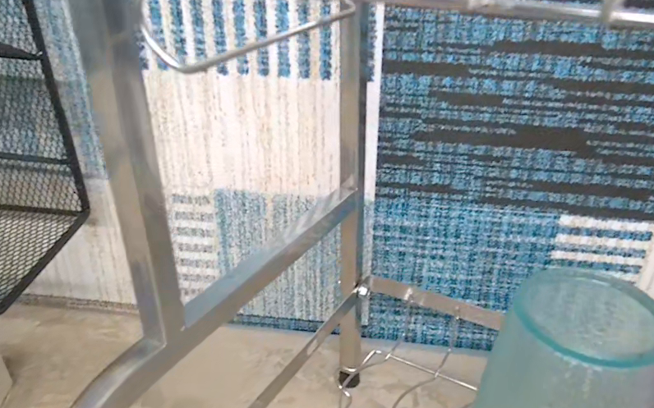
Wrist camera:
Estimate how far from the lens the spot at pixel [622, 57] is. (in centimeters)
~36.8 centimeters.
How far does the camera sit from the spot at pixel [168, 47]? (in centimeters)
~41.8 centimeters.
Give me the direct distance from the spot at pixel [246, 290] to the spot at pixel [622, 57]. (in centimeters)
~28.4 centimeters.
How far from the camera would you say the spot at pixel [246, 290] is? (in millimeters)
~257 millimeters.
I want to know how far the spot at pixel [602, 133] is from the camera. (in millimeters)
~388 millimeters.
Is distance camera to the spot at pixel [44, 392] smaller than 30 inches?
Yep.
